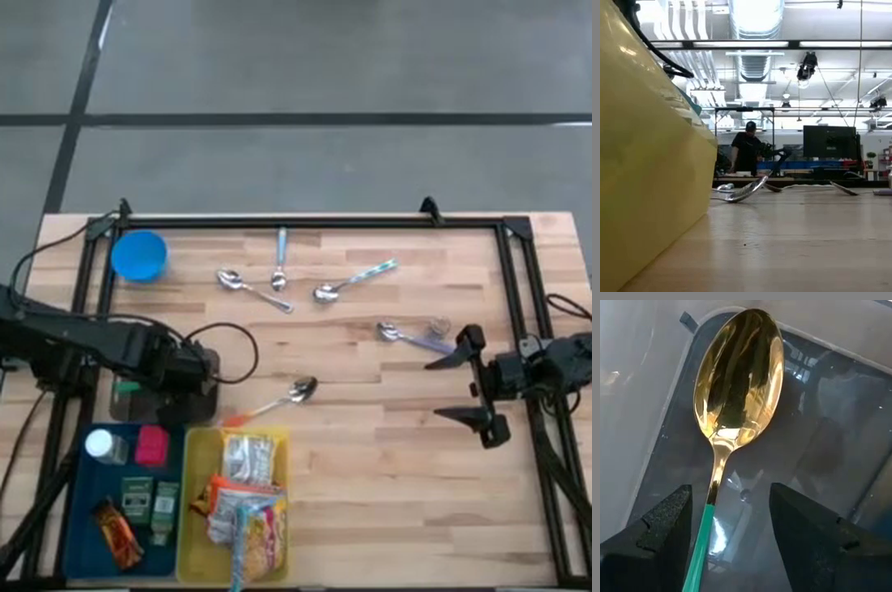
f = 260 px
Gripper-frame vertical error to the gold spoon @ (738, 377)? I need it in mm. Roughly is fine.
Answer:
45 millimetres up
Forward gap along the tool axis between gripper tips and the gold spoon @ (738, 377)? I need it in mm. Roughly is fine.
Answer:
25 millimetres
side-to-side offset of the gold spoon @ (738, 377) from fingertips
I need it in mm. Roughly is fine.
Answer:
3 millimetres to the right
